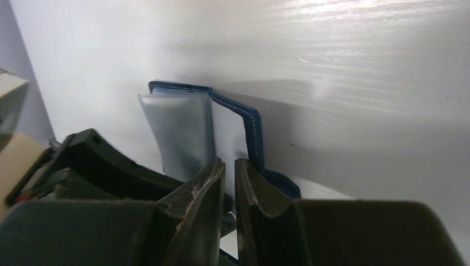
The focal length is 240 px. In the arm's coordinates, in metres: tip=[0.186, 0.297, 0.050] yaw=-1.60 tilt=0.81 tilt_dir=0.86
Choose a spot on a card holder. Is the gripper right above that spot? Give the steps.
Card holder: at (230, 126)
Going straight down, the gripper lands at: (263, 140)
Gap right in the image ~ -0.008 m
Gap up in the image ~ 0.019 m
Image right, in the arm's axes = (cos(yaw), sin(yaw)) = (cos(-1.60), sin(-1.60)) = (-0.029, -1.000)
Image up, in the arm's axes = (-sin(yaw), cos(yaw)) = (1.000, -0.029)
Move = gap right * image right + gap up * image up = -0.008 * (-0.029, -1.000) + 0.019 * (1.000, -0.029) = (0.019, 0.007) m
Goal = tip + move = (0.186, 0.297) + (0.019, 0.007) = (0.205, 0.304) m
Distance to move = sqrt(0.019**2 + 0.007**2) = 0.02025 m
Lined up (within 0.02 m)? 0.02025 >= 0.02, so no
